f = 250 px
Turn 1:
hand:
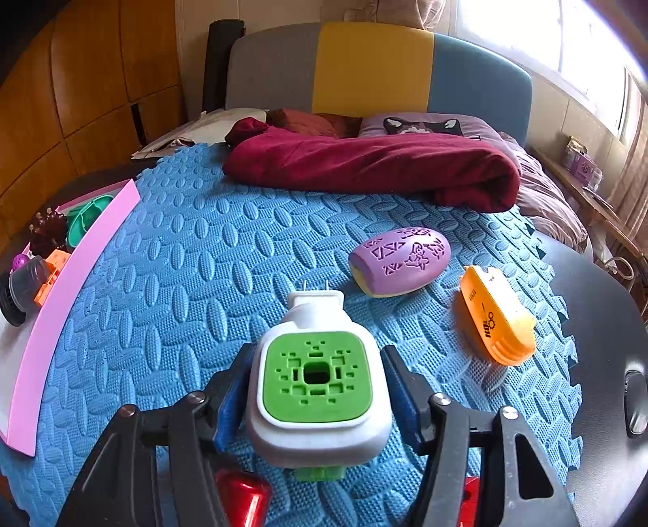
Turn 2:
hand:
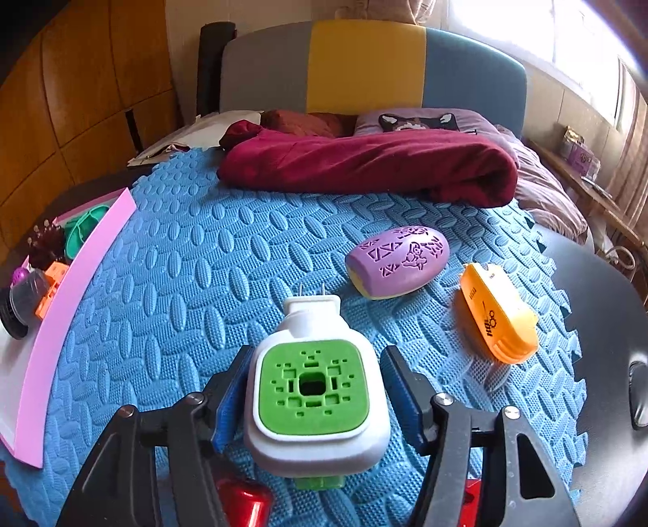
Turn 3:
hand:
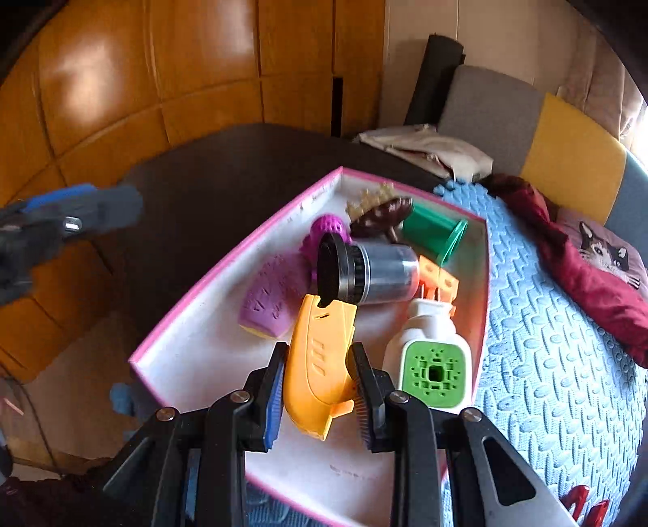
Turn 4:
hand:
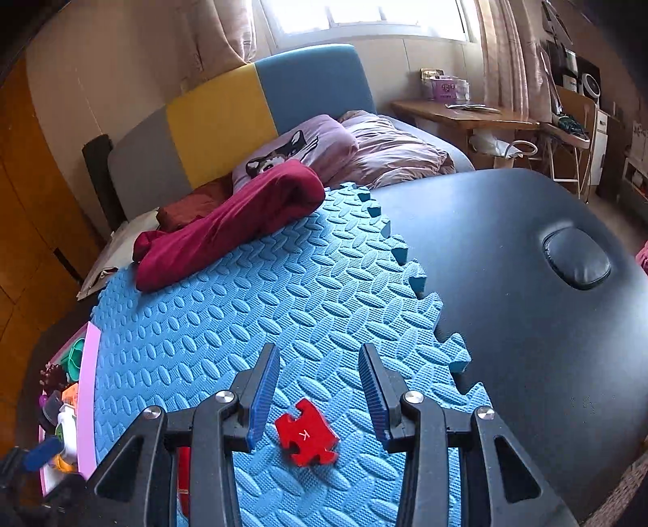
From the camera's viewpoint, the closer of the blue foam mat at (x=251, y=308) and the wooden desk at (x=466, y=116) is the blue foam mat.
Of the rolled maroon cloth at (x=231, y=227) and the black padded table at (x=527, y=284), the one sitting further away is the rolled maroon cloth.
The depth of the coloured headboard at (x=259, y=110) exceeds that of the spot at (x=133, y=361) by 46.1 cm.
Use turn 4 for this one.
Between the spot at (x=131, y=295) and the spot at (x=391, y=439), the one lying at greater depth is the spot at (x=131, y=295).
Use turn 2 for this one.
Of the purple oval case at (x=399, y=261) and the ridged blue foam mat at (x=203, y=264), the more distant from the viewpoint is the ridged blue foam mat.
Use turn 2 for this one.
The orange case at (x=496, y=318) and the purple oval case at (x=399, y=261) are 6.7 cm apart.
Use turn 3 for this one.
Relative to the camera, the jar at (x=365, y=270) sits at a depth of 15.1 cm.
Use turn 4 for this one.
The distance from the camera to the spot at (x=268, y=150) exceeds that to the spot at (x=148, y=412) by 62.2 cm.
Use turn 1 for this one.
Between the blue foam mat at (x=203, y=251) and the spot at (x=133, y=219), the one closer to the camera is the blue foam mat at (x=203, y=251).
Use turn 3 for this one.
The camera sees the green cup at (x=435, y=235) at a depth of 20.6 cm.
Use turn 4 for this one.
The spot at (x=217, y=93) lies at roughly 64.2 cm from the camera.
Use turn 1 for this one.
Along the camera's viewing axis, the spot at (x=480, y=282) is 13.1 cm out.
